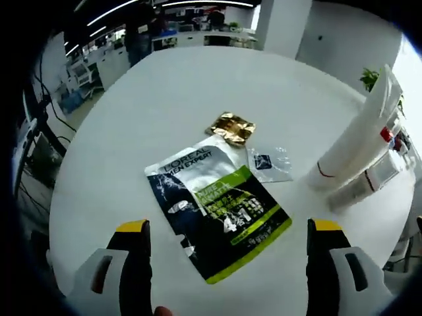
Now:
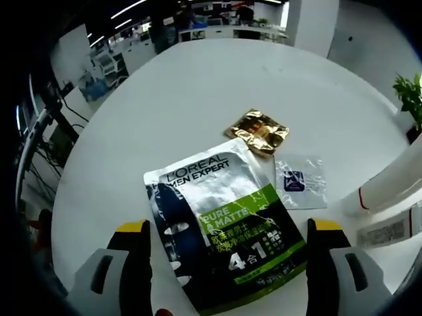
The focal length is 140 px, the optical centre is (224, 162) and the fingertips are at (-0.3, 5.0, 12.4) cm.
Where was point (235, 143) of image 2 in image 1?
[214, 138]
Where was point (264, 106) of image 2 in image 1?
[235, 108]
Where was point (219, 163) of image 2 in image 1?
[204, 154]
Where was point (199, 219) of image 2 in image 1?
[195, 195]
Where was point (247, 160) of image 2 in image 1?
[225, 150]
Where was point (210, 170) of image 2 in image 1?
[198, 159]
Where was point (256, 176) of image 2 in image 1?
[233, 161]
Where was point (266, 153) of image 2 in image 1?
[239, 144]
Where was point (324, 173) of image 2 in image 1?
[287, 155]
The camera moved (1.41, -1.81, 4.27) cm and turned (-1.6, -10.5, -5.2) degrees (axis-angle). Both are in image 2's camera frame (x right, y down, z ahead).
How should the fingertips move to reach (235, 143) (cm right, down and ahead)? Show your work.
Match in image 1: (214, 138)
Lens distortion: small
Without the rotation = (214, 138) rotated by (1.6, 10.5, 5.2) degrees = (242, 134)
Disparity in y = 134 - 143 = -9 px, too small to triangulate
Estimated depth: about 15.9 cm
Right of the camera = (x - centre x) * depth / focal length = (235 - 224) * 15.9 / 140 = 1.2 cm
Down from the camera = (y - centre y) * depth / focal length = (143 - 162) * 15.9 / 140 = -2.2 cm
From the fingertips = (right, down, depth) - fingertips = (1.2, -2.2, 15.9) - (-0.3, 5.0, 12.4) = (1.5, -7.2, 3.5) cm
Between the fingers? no
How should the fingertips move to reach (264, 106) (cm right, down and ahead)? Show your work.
Match in image 1: (235, 108)
Lens distortion: small
Without the rotation = (235, 108) rotated by (1.6, 10.5, 5.2) degrees = (267, 104)
Disparity in x = 267 - 264 = 3 px, too small to triangulate
Estimated depth: about 19.7 cm
Right of the camera: about 6.2 cm
Down from the camera: about -8.5 cm
From the fingertips = (right, down, depth) - fingertips = (6.2, -8.5, 19.7) - (-0.3, 5.0, 12.4) = (6.5, -13.5, 7.3) cm
Between the fingers? no
